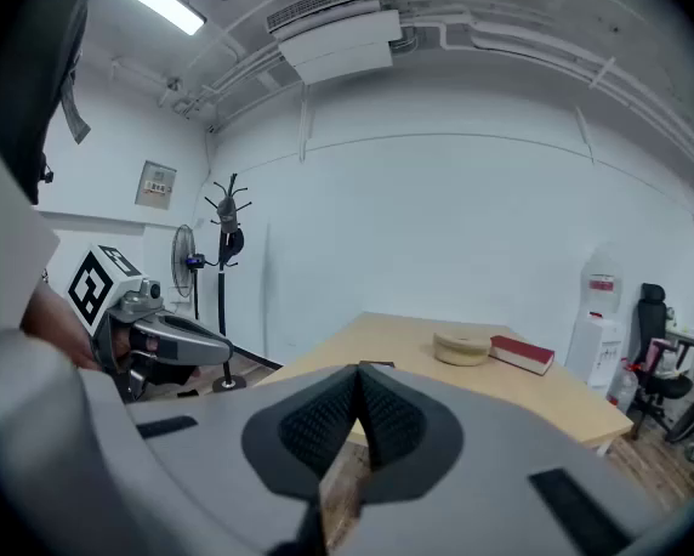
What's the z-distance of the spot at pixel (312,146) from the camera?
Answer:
154 centimeters
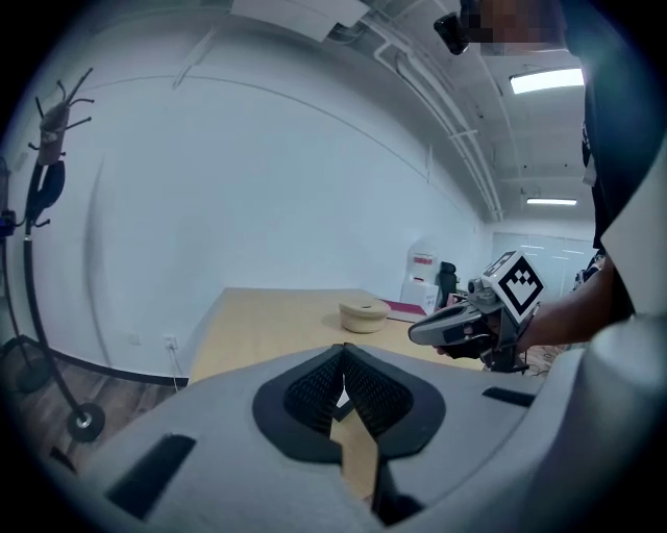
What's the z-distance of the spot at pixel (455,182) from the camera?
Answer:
212 centimeters
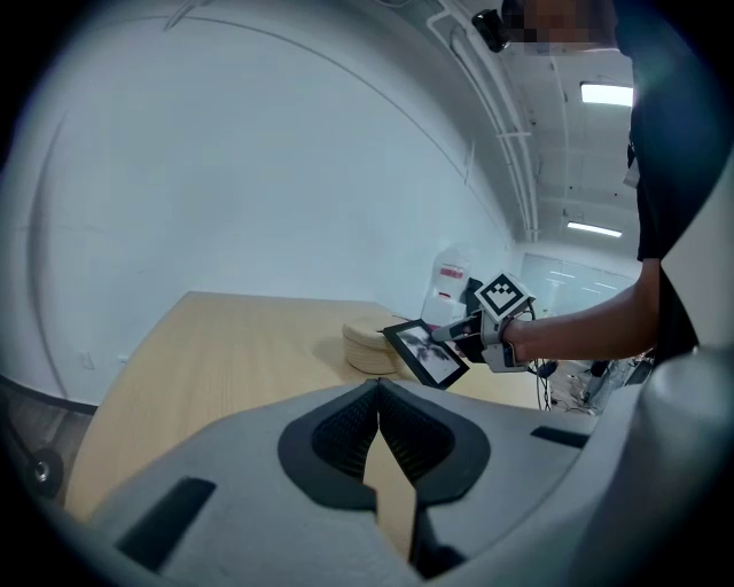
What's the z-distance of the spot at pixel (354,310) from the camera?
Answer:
86 centimeters
